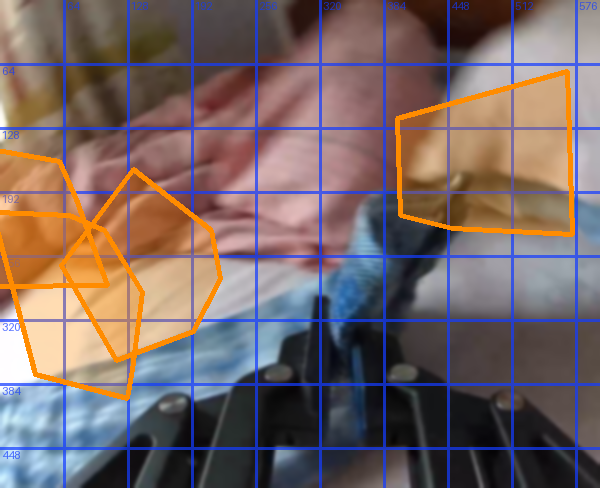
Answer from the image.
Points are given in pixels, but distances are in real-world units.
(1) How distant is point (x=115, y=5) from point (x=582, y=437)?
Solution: 112.3cm
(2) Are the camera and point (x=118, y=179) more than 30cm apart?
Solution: yes
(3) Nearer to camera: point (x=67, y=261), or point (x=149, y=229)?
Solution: point (x=149, y=229)
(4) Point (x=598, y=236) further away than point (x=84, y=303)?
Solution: no
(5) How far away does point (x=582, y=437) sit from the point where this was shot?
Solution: 10.3cm
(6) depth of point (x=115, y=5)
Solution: 66.5cm
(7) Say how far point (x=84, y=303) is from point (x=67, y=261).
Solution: 27.4cm
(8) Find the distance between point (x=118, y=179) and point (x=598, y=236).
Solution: 60.7cm
